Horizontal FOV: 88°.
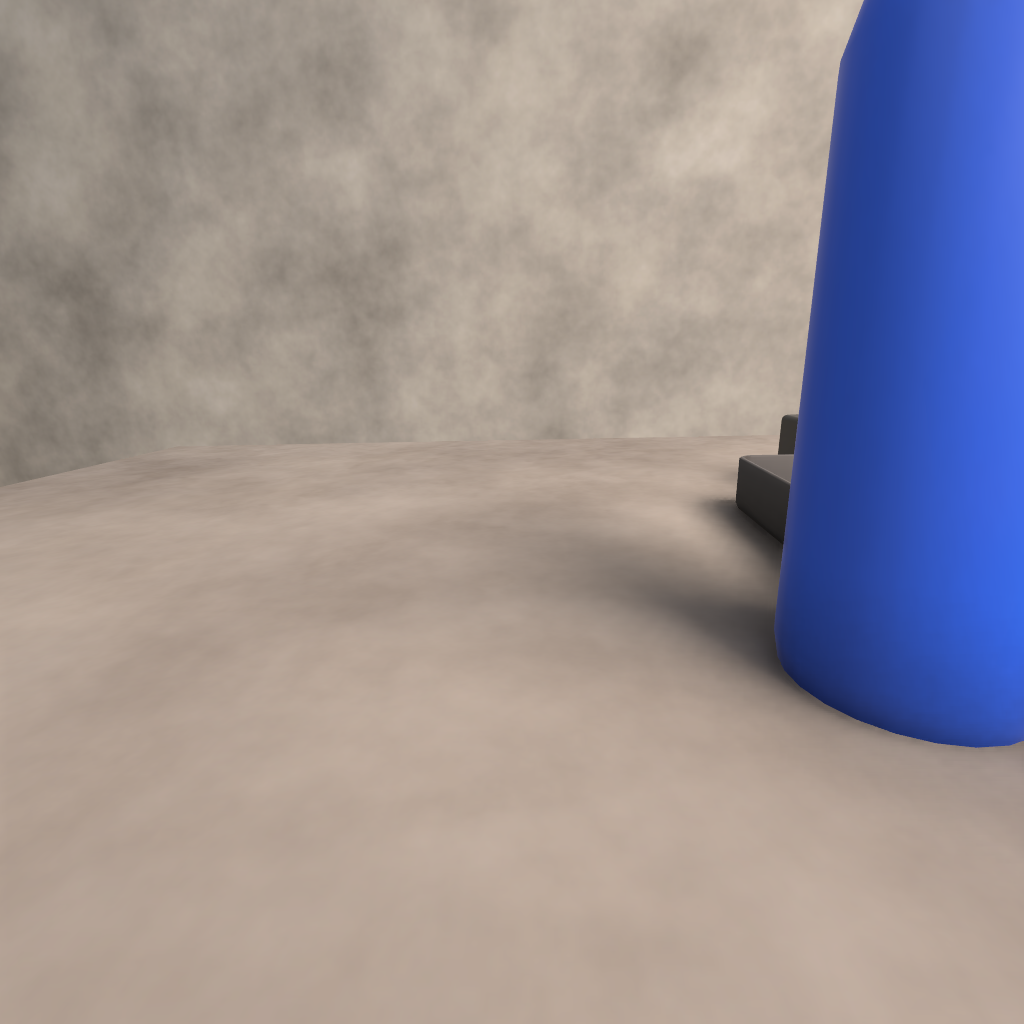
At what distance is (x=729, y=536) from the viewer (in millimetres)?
300

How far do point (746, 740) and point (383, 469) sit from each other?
0.439 meters

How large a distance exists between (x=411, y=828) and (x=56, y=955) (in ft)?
0.210

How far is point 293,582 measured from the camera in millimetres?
255

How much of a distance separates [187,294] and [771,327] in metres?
1.241

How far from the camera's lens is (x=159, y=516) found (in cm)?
37.9

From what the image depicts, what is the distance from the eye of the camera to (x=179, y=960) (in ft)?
0.305

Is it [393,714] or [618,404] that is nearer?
[393,714]

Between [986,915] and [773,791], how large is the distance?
1.51 inches

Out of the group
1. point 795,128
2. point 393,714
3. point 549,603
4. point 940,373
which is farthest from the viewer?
point 795,128

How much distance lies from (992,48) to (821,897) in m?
0.166

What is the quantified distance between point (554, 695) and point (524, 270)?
1074 millimetres

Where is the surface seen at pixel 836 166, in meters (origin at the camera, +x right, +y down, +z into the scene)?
(0.083, -0.088, 0.135)

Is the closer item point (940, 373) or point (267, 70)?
point (940, 373)

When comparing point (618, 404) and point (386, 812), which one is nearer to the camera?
point (386, 812)

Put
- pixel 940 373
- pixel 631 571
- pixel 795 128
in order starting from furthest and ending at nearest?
pixel 795 128
pixel 631 571
pixel 940 373

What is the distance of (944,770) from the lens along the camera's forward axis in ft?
0.424

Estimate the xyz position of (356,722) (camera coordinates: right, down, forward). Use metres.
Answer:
(-0.045, 0.061, 0.154)

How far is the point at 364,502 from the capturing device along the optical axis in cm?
40.0

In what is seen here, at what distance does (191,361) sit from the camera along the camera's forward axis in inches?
46.98

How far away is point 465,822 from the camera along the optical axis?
0.119 metres

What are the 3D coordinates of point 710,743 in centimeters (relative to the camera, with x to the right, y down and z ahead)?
(5.3, 6.2, 14.1)

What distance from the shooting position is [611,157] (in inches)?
40.04
